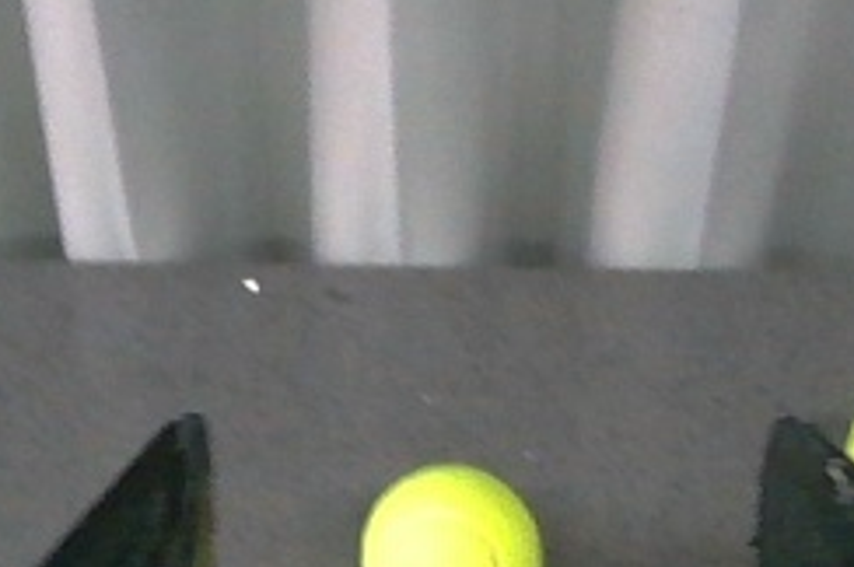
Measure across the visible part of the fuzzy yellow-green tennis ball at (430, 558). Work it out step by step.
Physical size ≈ 6.6 cm
Edge pixels: (362, 558), (540, 558)
Size in pixels = 540 − 362 = 178 px
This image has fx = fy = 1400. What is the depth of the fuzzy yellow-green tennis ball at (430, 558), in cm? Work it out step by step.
Distance from the camera = focal length × physical size ÷ size in pixels = 1400 × 6.6 ÷ 178 = 51.9 cm
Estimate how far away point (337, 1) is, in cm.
65.0
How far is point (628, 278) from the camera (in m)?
0.746
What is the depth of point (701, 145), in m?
0.683
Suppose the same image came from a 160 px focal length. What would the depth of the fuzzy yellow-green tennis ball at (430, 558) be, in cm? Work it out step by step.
Distance from the camera = focal length × physical size ÷ size in pixels = 160 × 6.6 ÷ 178 = 5.9 cm
